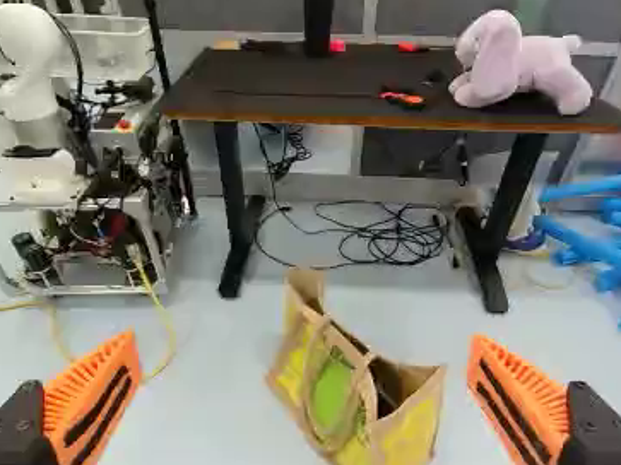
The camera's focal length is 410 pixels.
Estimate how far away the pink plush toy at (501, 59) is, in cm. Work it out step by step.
Actual span ≈ 23.8 cm
Opposite edges: (459, 57), (572, 65)
Apparent span = sqrt((572 - 459)^2 + (65 - 57)^2) = 113 px
Distance from the camera = focal length * actual span / apparent span = 410 * 23.8 / 113 = 86.4 cm
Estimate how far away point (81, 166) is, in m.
1.089
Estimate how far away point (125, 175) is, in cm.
117.4
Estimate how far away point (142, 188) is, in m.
1.114
